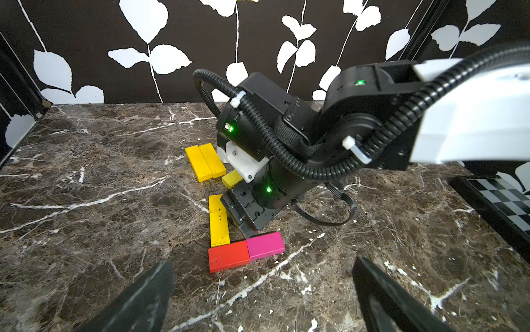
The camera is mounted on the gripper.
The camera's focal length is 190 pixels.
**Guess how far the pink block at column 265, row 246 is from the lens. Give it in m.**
0.299 m.

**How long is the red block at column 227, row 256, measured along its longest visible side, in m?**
Probably 0.058 m.

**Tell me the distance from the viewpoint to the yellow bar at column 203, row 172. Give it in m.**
Its depth is about 0.383 m.

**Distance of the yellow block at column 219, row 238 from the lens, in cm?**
I'd estimate 29.8 cm.

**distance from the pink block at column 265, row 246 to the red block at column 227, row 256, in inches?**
The distance is about 2.4 in.

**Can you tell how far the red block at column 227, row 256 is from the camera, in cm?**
28.0 cm, roughly.

